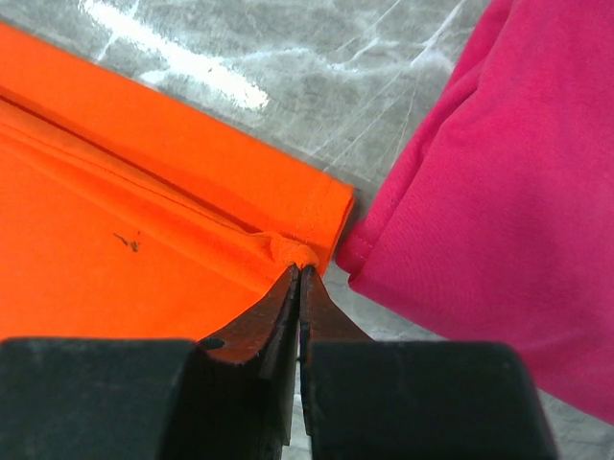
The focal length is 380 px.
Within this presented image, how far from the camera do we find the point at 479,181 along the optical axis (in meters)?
0.156

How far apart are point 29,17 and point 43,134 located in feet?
0.188

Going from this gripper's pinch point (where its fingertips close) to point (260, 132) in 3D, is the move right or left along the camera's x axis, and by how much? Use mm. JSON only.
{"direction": "left", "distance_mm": 21}

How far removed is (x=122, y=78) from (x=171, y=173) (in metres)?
0.052

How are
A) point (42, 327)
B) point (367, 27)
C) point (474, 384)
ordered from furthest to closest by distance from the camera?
point (42, 327) → point (367, 27) → point (474, 384)

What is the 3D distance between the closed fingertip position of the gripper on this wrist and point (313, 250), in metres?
0.038

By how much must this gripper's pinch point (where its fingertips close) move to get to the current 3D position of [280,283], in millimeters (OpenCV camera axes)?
(-6, -1, -27)

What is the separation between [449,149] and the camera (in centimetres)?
15.8

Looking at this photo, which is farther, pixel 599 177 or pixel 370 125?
pixel 370 125

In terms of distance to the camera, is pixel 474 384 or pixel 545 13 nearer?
pixel 474 384

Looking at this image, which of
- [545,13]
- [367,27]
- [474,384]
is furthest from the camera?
[367,27]

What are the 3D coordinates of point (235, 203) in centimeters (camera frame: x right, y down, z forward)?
(-4.0, -1.2, 19.0)

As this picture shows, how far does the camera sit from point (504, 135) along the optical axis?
0.502ft

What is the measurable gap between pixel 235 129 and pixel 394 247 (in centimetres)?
9.6

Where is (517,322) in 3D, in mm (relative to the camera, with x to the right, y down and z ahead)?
(89, 41, 164)

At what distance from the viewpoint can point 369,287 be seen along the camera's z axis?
0.175 metres

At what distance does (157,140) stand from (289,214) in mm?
76

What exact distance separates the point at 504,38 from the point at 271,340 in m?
0.144

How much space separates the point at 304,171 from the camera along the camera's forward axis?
0.186 metres

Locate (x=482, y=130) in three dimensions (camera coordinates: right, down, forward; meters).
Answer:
(0.069, -0.040, 0.154)

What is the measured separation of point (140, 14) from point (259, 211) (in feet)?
0.364

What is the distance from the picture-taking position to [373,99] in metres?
0.180

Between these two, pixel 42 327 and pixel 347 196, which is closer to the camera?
pixel 347 196

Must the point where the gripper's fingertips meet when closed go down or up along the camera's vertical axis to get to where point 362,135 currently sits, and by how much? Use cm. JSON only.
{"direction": "up", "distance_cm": 6.4}

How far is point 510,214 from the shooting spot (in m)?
0.155

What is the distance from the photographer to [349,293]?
199mm

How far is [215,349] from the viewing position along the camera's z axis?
0.229ft
